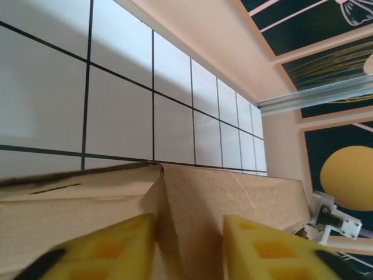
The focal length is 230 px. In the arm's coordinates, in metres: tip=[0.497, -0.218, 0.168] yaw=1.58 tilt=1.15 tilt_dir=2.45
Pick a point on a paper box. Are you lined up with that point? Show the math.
Paper box: at (250, 193)
Where the gripper would land, going straight down: (188, 224)
Gap right in the picture ≈ 0.054 m
Gap up in the picture ≈ 0.017 m
Picture right, in the arm's axes = (cos(yaw), sin(yaw)) = (cos(1.58), sin(1.58)) = (-0.009, 1.000)
Picture up, in the arm's axes = (-sin(yaw), cos(yaw)) = (-1.000, -0.009)
Move = gap right * picture right + gap up * picture up = 0.054 * (-0.009, 1.000) + 0.017 * (-1.000, -0.009) = (-0.017, 0.054) m
Goal = tip + move = (0.497, -0.218) + (-0.017, 0.054) = (0.480, -0.164) m
Distance to move = sqrt((-0.017)^2 + 0.054^2) = 0.057 m
Lined up (within 0.02 m)? 0.057 >= 0.02, so no
